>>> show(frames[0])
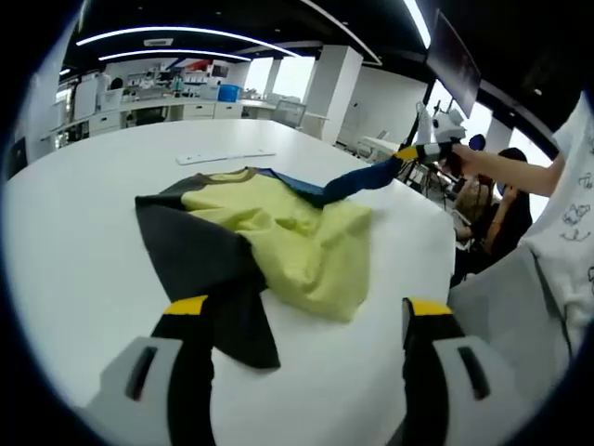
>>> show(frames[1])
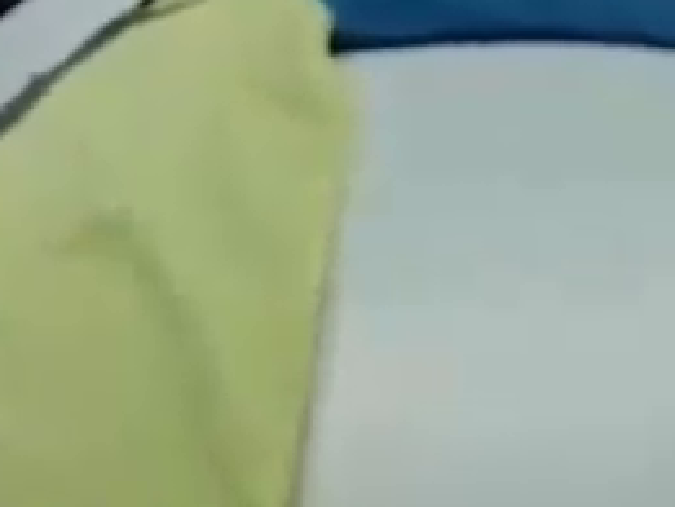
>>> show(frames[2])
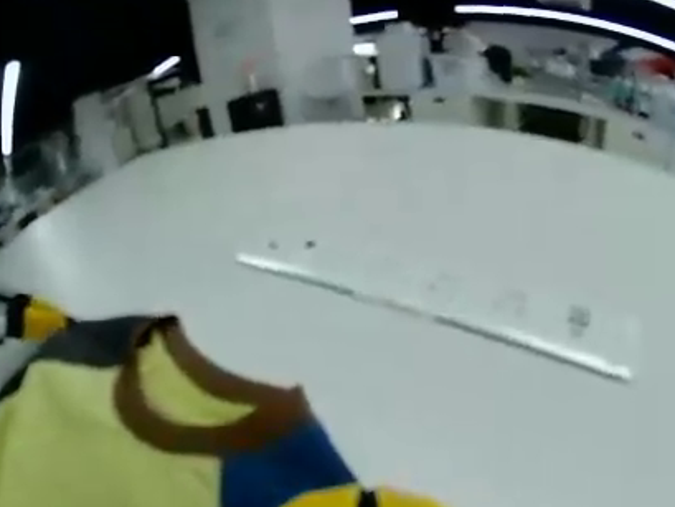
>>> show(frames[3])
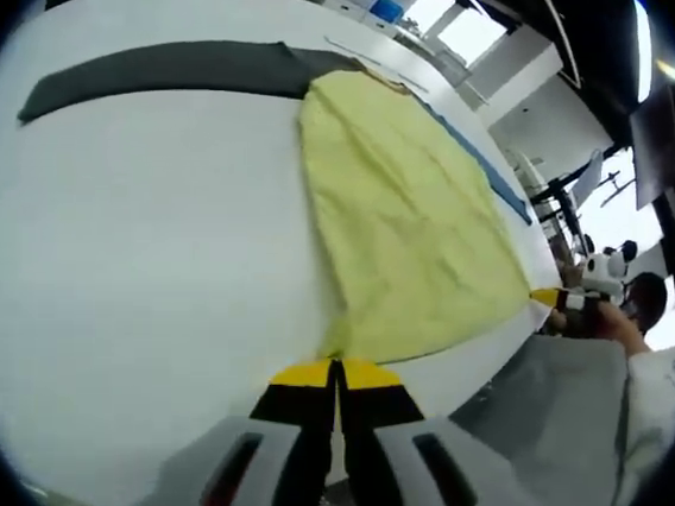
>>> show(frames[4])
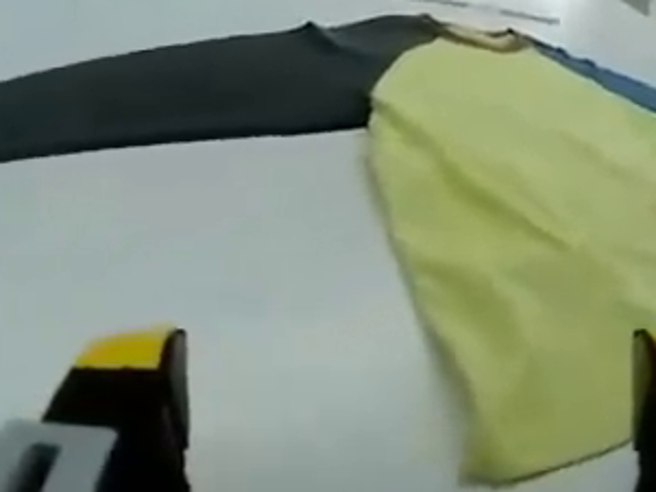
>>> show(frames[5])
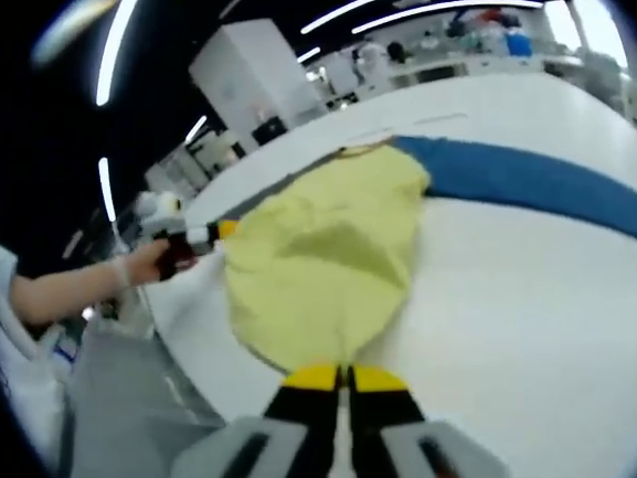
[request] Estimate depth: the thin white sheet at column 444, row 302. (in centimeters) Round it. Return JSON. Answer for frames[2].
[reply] {"estimate_cm": 20}
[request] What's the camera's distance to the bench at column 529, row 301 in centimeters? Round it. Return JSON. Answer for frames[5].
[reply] {"estimate_cm": 10}
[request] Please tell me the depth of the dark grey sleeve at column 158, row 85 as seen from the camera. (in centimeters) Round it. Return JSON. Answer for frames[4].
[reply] {"estimate_cm": 30}
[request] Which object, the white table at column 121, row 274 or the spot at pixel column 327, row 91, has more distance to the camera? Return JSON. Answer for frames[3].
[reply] {"estimate": "spot at pixel column 327, row 91"}
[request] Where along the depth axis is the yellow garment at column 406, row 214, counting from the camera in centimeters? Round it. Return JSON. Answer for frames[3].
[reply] {"estimate_cm": 21}
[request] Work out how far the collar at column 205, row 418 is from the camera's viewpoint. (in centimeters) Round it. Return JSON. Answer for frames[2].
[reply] {"estimate_cm": 14}
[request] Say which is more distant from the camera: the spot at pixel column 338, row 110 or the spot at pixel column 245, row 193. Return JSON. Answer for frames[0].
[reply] {"estimate": "spot at pixel column 338, row 110"}
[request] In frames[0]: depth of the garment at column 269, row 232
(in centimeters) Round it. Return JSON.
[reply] {"estimate_cm": 21}
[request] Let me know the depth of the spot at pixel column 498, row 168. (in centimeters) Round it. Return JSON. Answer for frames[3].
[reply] {"estimate_cm": 54}
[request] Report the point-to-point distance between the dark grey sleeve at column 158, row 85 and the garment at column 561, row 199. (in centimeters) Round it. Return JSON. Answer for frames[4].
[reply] {"estimate_cm": 29}
